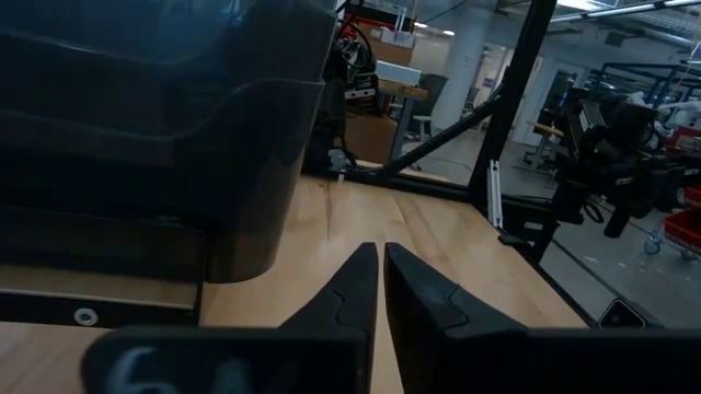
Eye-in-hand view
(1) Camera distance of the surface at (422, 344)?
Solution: around 0.071 m
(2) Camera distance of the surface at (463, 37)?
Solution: around 4.855 m
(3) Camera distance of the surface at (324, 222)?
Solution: around 0.566 m
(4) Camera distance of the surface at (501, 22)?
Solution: around 4.844 m
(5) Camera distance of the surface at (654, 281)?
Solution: around 2.863 m
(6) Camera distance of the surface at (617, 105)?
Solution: around 0.759 m
